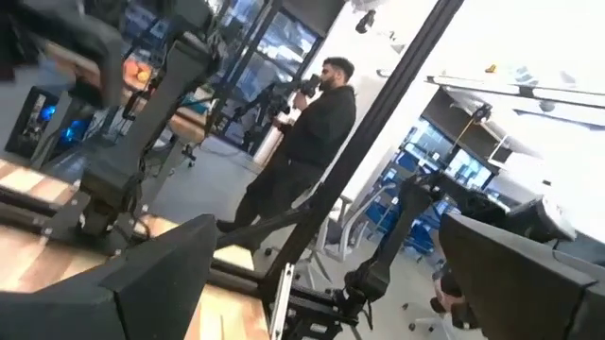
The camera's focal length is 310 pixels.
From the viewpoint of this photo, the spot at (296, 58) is 4.37 meters away.
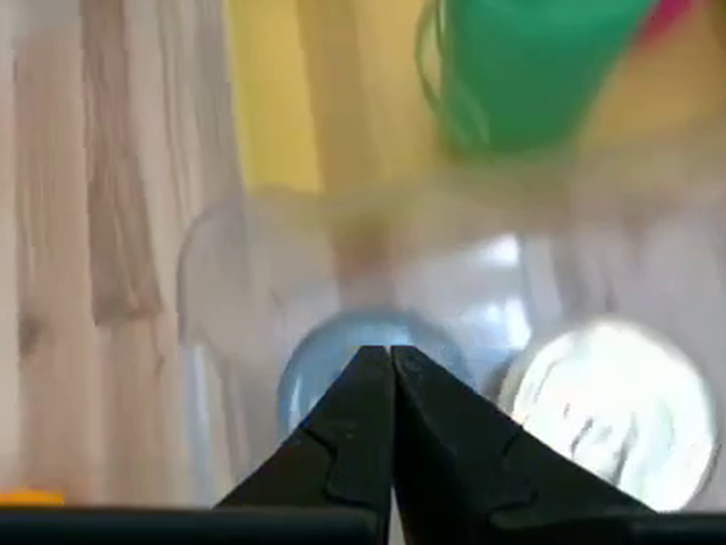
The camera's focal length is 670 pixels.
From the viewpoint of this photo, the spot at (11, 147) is 0.37 meters away.
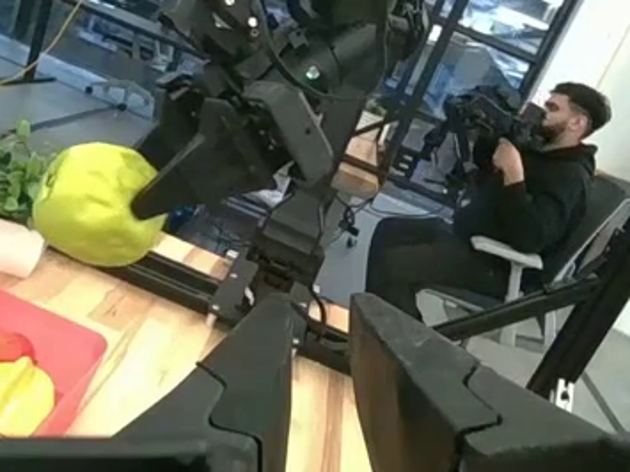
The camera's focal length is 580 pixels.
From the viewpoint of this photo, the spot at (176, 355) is 0.63 meters away.
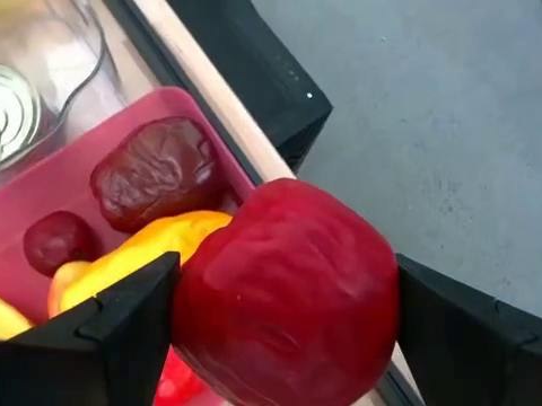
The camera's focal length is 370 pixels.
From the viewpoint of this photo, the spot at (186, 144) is 0.23 meters away.
